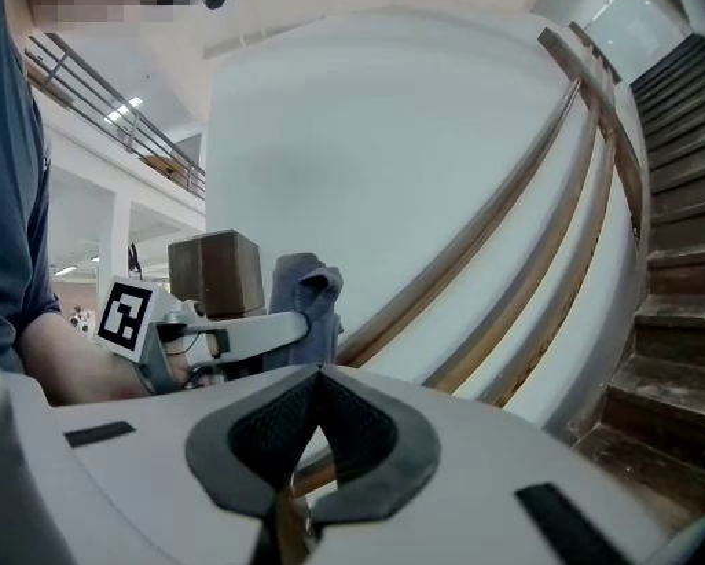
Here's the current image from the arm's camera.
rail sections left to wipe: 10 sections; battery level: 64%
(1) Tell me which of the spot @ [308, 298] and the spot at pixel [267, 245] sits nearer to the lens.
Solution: the spot @ [308, 298]
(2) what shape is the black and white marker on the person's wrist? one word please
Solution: square
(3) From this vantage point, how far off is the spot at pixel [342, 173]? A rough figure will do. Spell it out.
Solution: forty-eight centimetres
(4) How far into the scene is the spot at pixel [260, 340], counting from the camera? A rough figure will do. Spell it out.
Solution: sixteen centimetres
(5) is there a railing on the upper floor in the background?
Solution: yes, there's a railing along the upper level on the left.
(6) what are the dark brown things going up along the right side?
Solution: wooden stairs
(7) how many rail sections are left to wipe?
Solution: there are 10 rail sections left to wipe.
